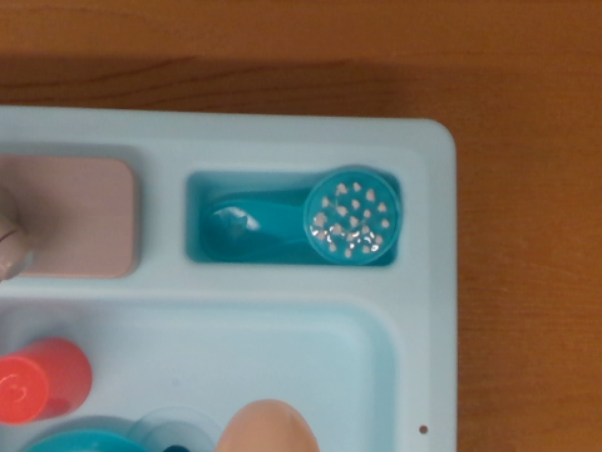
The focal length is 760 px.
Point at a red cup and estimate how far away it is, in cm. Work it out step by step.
Location: (38, 382)
Edge pixels: (23, 348), (46, 418)
Span in pixels = √((46 − 23)² + (418 − 348)²) = 74 px
Real span ≈ 3.2 cm
Depth = focal length × real span / span in pixels = 760 × 3.2 / 74 = 32.9 cm
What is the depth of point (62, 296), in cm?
32.8
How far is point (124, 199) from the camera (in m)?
0.31
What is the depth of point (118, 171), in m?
0.31
